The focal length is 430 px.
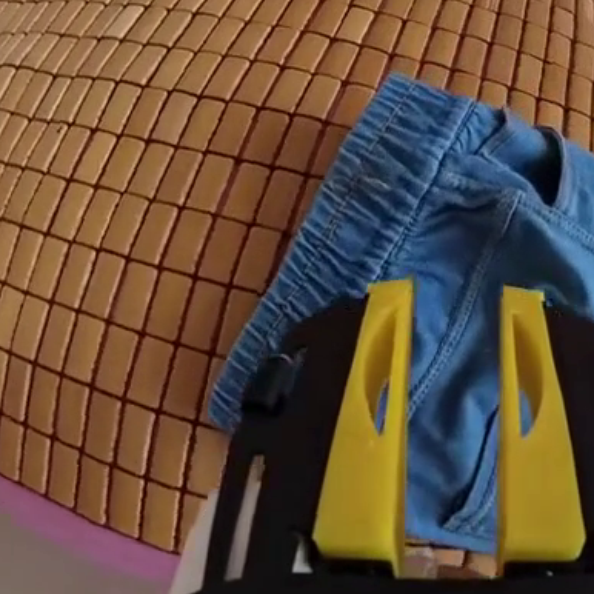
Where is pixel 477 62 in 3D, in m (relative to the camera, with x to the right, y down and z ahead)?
(0.131, -0.189, 0.291)

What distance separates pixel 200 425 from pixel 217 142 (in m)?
0.182

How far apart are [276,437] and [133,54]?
0.352m

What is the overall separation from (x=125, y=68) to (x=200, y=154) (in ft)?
0.379

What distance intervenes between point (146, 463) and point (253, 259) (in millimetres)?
141

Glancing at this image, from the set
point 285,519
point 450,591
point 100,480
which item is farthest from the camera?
point 100,480

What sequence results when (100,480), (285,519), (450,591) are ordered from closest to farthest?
(450,591) → (285,519) → (100,480)

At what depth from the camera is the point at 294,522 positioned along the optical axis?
0.068 metres

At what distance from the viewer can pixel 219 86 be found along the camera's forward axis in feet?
1.001

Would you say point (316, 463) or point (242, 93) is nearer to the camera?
point (316, 463)

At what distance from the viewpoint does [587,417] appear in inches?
2.64

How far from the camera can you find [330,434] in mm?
80

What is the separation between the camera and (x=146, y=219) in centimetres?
28.8

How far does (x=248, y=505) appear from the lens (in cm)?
7.4

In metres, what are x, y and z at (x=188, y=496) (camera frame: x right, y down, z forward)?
(-0.071, 0.116, 0.250)

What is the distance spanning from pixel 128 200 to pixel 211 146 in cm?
6.7

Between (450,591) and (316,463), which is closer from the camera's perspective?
(450,591)

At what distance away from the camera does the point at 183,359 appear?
0.267 metres

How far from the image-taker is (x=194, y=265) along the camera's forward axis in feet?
0.913

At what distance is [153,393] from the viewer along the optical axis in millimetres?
265

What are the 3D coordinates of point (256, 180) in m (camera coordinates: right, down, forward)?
(-0.029, -0.075, 0.286)

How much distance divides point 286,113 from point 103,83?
15.8cm

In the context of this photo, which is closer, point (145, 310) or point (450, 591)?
point (450, 591)
